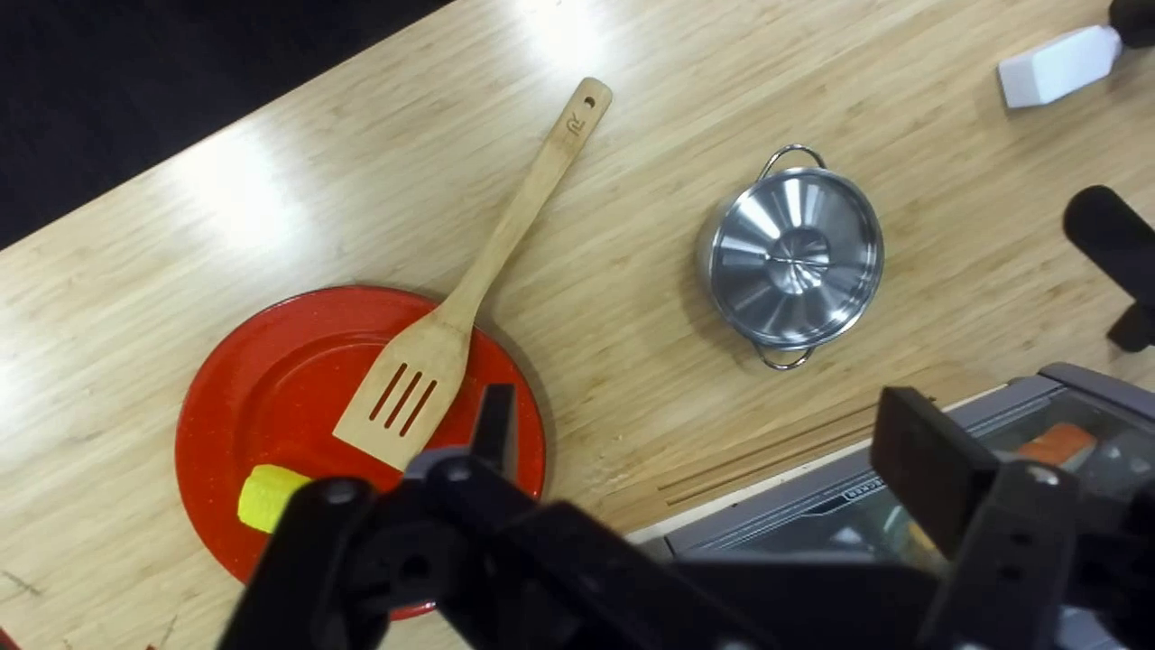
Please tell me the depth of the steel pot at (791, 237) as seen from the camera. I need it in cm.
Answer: 43.2 centimeters.
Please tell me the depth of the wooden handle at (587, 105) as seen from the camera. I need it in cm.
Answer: 45.3 centimeters.
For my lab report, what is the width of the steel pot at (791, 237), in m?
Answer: 0.120 meters.
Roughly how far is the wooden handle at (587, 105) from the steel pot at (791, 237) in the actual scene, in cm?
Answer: 16.4 centimeters.
